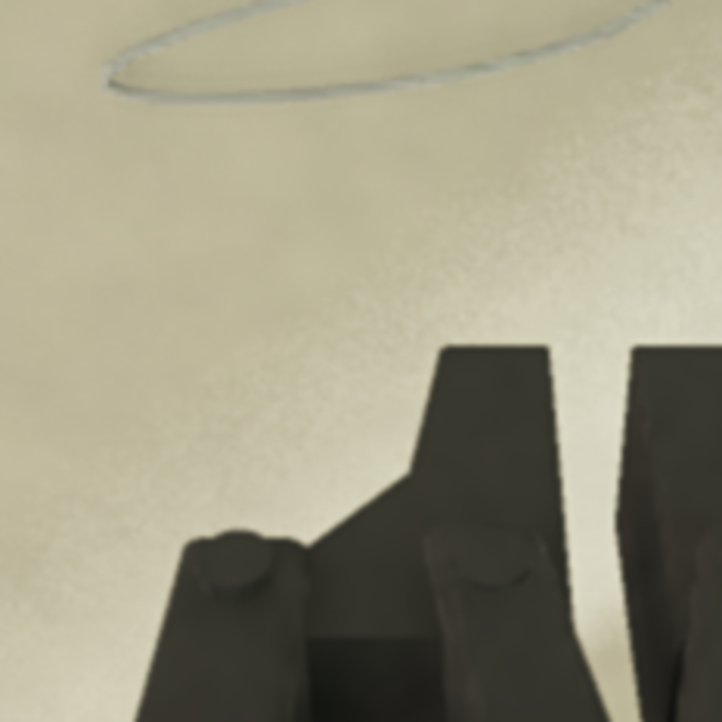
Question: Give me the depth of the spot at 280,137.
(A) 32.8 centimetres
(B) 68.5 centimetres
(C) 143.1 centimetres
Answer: (A)

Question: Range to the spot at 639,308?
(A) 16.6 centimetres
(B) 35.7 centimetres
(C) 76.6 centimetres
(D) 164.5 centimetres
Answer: (B)

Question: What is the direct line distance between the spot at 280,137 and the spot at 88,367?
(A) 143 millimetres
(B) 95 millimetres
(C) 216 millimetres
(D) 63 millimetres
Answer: (B)

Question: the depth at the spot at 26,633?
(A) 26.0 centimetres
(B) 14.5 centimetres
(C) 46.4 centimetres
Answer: (C)

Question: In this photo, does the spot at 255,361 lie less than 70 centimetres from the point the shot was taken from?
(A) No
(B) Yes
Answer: (B)

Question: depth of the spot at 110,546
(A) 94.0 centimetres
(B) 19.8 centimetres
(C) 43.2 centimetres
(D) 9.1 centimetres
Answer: (C)

